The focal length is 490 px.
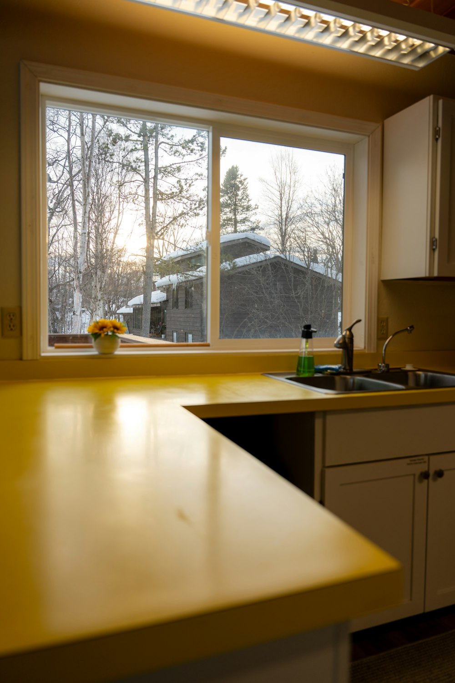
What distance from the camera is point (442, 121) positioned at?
2.23m

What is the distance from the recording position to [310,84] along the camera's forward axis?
2.38 metres

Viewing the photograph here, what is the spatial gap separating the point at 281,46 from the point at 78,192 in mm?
1120

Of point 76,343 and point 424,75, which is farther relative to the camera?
point 424,75

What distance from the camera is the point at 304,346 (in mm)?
2240

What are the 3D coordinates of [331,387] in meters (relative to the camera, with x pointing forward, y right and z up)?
(2.27, 0.48, -0.21)

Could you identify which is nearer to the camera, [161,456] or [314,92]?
[161,456]

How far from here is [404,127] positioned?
2412 millimetres

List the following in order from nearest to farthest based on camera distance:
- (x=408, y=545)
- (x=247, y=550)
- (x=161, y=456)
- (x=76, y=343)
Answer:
(x=247, y=550) → (x=161, y=456) → (x=408, y=545) → (x=76, y=343)

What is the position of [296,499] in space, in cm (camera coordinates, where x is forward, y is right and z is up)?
(71, 10, -23)

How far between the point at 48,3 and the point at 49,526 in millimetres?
2018

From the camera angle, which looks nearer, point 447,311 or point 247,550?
point 247,550

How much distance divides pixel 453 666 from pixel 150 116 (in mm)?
2430

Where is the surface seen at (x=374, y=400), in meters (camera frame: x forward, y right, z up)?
(1.73, 0.51, -0.21)

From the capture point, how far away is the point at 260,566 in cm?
52

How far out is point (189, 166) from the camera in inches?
92.0

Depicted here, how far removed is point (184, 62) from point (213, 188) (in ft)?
1.77

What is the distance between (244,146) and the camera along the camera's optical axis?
245 cm

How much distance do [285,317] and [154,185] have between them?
0.91 metres

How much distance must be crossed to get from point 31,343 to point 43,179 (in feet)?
2.29

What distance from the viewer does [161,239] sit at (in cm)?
229

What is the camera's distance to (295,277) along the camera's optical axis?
255cm

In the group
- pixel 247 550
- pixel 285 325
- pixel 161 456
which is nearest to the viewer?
pixel 247 550
